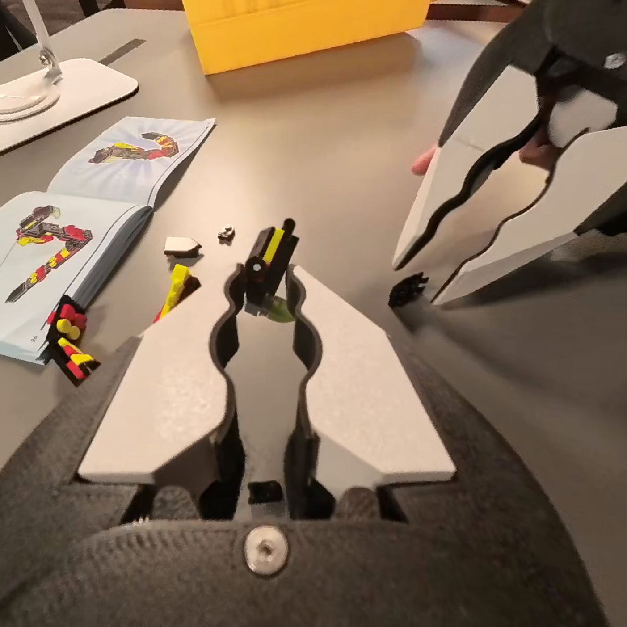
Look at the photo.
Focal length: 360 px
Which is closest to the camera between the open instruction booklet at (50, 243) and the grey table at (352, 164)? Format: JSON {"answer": "open instruction booklet"}
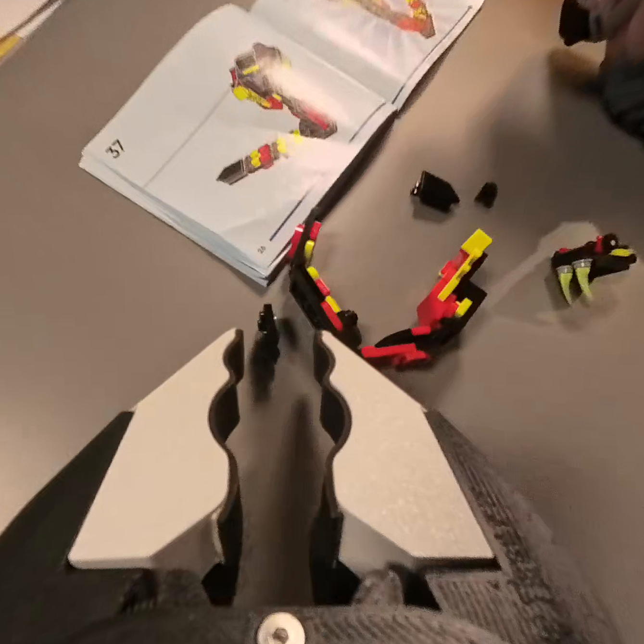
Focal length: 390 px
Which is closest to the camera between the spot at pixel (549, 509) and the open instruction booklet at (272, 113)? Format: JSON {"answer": "spot at pixel (549, 509)"}
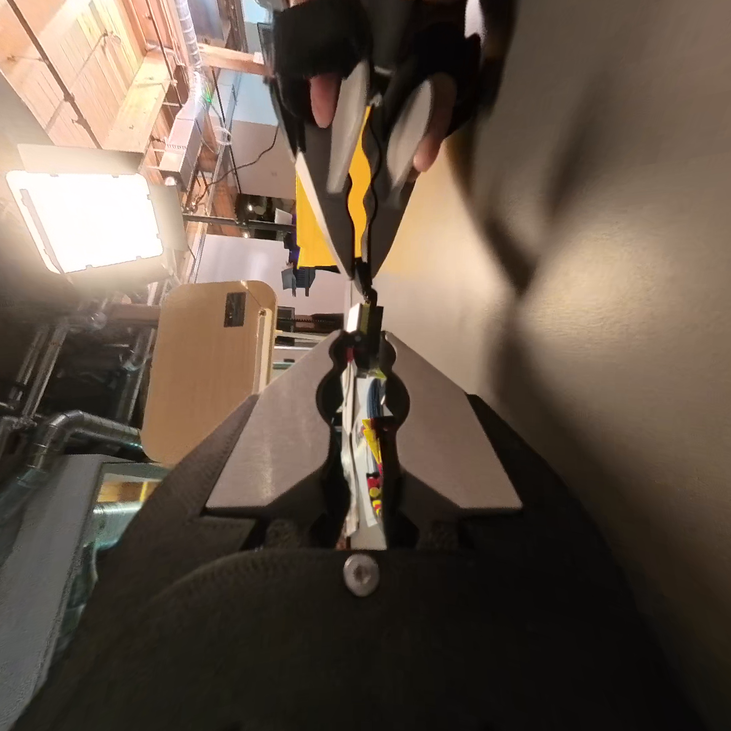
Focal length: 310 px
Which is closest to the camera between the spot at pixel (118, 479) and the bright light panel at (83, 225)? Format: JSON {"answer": "bright light panel at (83, 225)"}
